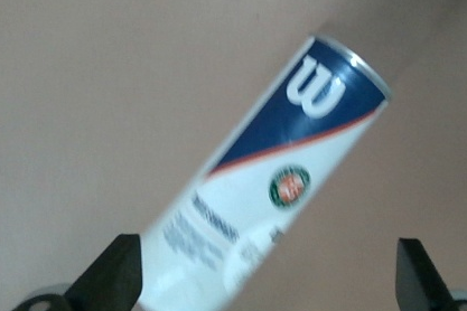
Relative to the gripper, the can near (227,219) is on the left.
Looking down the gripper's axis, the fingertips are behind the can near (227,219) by 10.7 cm.
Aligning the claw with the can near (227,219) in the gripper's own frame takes 3.3 cm to the left and 2.4 cm down.
